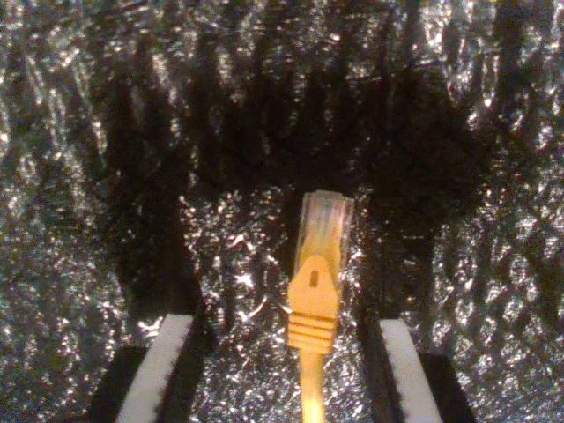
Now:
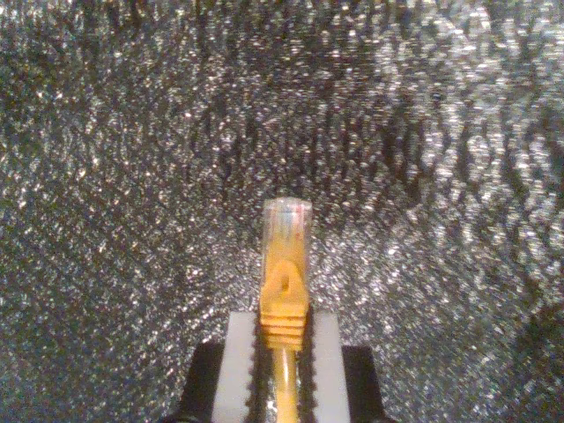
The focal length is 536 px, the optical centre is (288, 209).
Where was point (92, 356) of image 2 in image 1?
out of view
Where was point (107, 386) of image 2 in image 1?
out of view
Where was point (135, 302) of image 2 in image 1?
out of view
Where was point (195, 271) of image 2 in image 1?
out of view
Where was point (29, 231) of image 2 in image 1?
out of view
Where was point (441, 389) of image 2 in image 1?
out of view
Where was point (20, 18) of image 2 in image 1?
out of view
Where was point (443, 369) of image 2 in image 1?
out of view
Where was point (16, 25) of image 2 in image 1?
out of view
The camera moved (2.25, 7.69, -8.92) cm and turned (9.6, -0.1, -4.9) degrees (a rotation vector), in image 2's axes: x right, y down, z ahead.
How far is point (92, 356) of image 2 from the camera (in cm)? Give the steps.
Same point in image 1: out of view, so can't triangulate
Estimated depth ≈ 24.8 cm
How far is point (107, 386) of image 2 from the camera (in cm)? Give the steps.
Same point in image 1: out of view, so can't triangulate
Estimated depth ≈ 25.2 cm
